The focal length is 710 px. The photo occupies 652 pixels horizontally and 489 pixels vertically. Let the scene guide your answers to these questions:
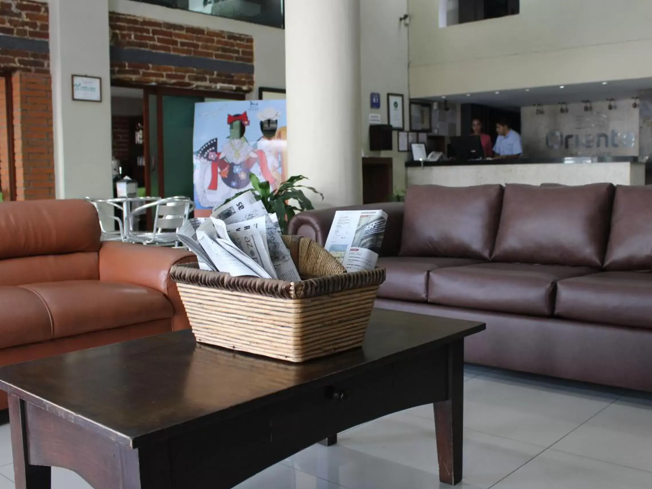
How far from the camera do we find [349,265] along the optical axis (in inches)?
81.6

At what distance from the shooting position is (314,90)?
580 cm

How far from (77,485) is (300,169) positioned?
3.87 metres

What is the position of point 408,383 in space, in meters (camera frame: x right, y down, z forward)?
(0.24, 0.40, 2.06)

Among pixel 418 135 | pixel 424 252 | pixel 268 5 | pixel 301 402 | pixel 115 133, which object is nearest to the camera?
pixel 301 402

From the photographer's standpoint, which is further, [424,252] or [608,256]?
[424,252]

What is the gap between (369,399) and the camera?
1918 millimetres

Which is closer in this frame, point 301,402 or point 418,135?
point 301,402

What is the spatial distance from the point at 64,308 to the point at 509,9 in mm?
13785

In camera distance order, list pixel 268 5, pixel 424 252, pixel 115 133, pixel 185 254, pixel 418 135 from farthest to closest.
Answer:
pixel 115 133 → pixel 418 135 → pixel 268 5 → pixel 424 252 → pixel 185 254

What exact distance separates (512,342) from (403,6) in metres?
9.24

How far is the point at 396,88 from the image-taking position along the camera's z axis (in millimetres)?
11413

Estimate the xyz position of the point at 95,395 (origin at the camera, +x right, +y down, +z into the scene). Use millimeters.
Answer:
(-496, 326, 1558)

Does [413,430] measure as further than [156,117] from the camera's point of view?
No

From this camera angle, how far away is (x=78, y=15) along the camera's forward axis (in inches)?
285

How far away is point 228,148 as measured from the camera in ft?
27.1

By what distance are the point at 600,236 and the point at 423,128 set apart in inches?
333

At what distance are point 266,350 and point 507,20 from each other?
9.84 meters

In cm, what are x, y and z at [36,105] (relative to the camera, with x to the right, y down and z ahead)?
(-287, -138, 713)

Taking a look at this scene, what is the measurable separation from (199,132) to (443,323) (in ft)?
21.4

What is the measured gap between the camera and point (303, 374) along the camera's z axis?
1.68 m

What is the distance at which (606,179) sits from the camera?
9263mm

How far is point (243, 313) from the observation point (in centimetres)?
184
